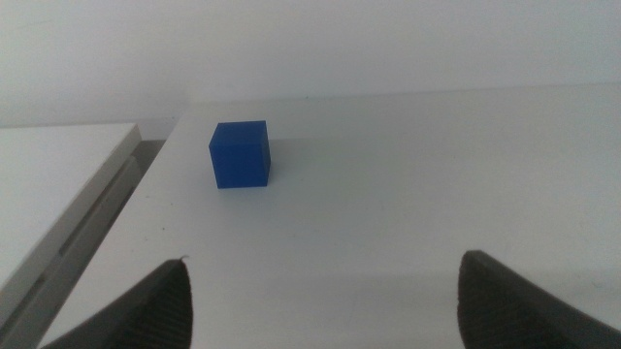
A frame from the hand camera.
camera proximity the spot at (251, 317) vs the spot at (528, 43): spot at (251, 317)
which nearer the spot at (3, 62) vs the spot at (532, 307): spot at (532, 307)
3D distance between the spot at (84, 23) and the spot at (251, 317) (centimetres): 46.6
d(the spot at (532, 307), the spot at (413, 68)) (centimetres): 54.0
